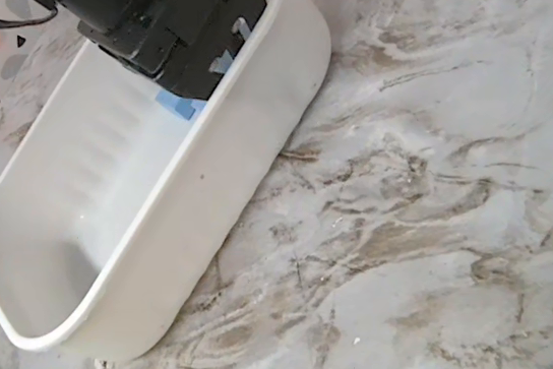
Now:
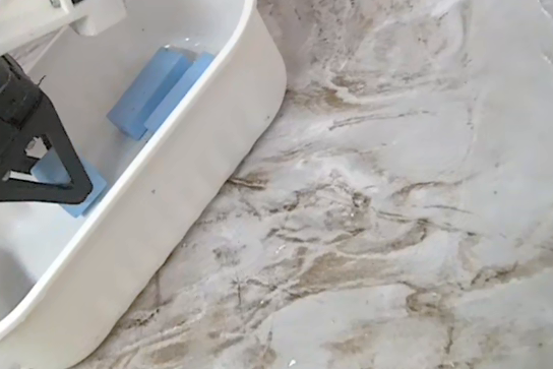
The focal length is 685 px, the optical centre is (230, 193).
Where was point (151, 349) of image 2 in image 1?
[216, 333]
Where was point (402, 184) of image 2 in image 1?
[459, 143]
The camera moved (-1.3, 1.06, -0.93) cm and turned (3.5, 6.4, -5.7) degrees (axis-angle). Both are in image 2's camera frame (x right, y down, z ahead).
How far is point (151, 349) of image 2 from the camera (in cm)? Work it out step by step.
Match in image 1: (216, 333)
Lens distortion: small, but non-square pixels can throw off triangulation
Depth by eye ≈ 35.8 cm
